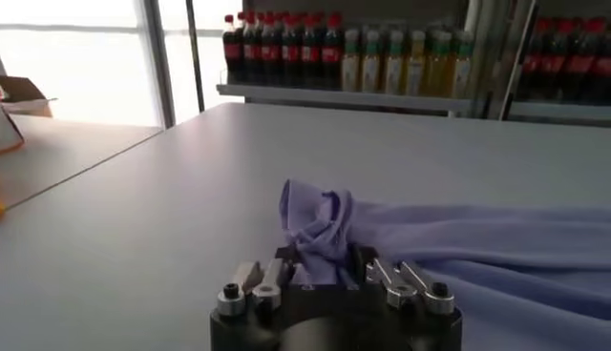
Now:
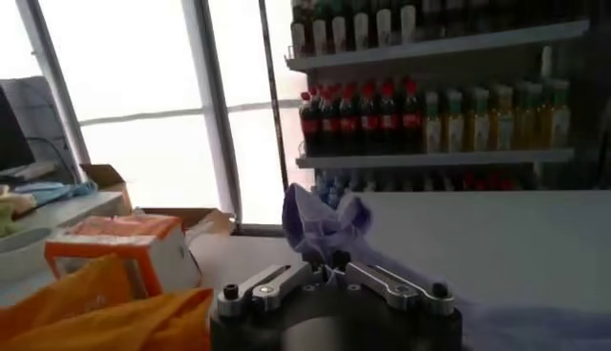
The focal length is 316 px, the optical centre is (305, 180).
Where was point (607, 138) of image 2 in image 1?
[492, 90]
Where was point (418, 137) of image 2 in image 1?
[336, 74]
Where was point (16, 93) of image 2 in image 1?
out of view
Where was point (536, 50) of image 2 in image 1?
[463, 3]
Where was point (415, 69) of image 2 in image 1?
[350, 7]
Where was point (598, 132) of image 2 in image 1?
[487, 84]
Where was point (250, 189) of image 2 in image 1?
[186, 121]
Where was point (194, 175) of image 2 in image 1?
[127, 101]
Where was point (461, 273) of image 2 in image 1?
[268, 156]
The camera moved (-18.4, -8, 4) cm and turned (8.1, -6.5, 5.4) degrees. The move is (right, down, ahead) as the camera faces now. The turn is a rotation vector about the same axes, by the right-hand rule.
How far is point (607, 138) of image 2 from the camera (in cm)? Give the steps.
In image 1: (492, 90)
Lens distortion: small
Without the rotation = (492, 90) rotated by (-8.1, 6.5, -5.4) degrees = (528, 112)
Shift in x = 528 − 607 = -79 px
Pixels from centre = 528 − 305 = 223 px
Depth = (focal length × move right − pixels from centre × move ahead) ÷ shift = (316 × (-18.4) − 223 × 4) ÷ (-79) = (-5814.4 − 892) ÷ (-79) = -6706.4 ÷ (-79) = 84.9 cm
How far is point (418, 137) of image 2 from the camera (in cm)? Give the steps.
In image 1: (336, 74)
Lens distortion: small
Without the rotation = (336, 74) rotated by (-8.1, 6.5, -5.4) degrees = (363, 116)
Shift in x = 363 − 418 = -55 px
Pixels from centre = 363 − 305 = 58 px
Depth = (focal length × move right − pixels from centre × move ahead) ÷ shift = (316 × (-18.4) − 58 × 4) ÷ (-55) = (-5814.4 − 232) ÷ (-55) = -6046.4 ÷ (-55) = 109.9 cm
